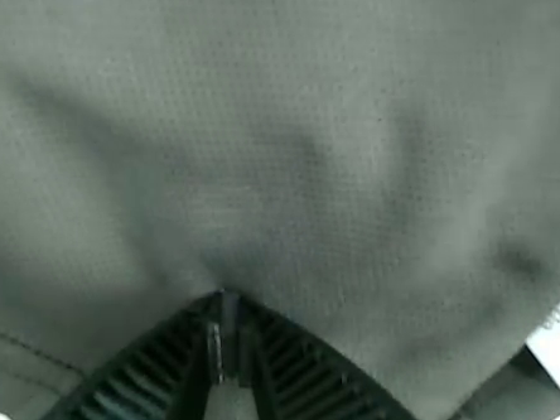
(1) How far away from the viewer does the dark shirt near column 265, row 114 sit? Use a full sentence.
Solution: From the viewpoint of this photo, the dark shirt near column 265, row 114 is 4.3 in away.
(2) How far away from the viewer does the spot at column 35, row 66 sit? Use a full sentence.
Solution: From the viewpoint of this photo, the spot at column 35, row 66 is 4.4 in away.
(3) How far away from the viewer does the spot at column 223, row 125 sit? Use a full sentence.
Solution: From the viewpoint of this photo, the spot at column 223, row 125 is 4.4 in away.
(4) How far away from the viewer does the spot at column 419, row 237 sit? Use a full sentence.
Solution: From the viewpoint of this photo, the spot at column 419, row 237 is 4.6 in away.
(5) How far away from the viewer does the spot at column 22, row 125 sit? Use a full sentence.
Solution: From the viewpoint of this photo, the spot at column 22, row 125 is 4.6 in away.
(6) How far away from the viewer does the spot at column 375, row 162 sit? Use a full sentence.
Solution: From the viewpoint of this photo, the spot at column 375, row 162 is 4.5 in away.
